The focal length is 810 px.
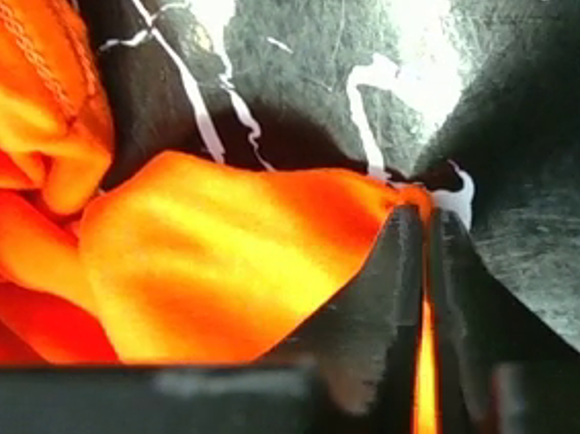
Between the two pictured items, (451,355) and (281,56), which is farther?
(281,56)

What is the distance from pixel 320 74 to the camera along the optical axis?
144mm

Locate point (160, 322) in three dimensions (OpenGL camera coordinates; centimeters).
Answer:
(-2.4, -2.0, -16.3)

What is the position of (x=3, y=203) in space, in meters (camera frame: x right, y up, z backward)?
(-0.059, 0.003, -0.180)

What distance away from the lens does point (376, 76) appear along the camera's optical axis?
13.9 centimetres

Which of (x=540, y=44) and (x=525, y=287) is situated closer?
(x=540, y=44)

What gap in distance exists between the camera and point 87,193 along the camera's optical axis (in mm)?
177

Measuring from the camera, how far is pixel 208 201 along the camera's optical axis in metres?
0.15

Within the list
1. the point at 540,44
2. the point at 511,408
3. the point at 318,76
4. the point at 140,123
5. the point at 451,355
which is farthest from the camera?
the point at 140,123

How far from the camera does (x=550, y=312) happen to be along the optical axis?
15.1 centimetres

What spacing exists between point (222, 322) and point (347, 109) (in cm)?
4.9

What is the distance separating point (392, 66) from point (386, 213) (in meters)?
0.03

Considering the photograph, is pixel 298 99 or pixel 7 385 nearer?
pixel 7 385

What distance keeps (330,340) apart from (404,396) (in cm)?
1.7

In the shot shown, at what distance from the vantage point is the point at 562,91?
12.5cm

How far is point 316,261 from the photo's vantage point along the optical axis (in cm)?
15.0

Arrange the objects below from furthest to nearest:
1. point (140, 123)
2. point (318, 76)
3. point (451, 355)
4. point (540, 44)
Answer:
1. point (140, 123)
2. point (318, 76)
3. point (540, 44)
4. point (451, 355)

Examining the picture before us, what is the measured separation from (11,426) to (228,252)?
4.69 inches

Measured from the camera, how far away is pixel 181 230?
0.16 m

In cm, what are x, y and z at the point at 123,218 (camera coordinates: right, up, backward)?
(-3.0, 0.0, -15.7)

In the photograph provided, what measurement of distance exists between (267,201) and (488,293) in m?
0.06

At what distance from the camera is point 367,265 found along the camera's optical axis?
0.12 meters

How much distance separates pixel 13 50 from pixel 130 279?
1.84 inches
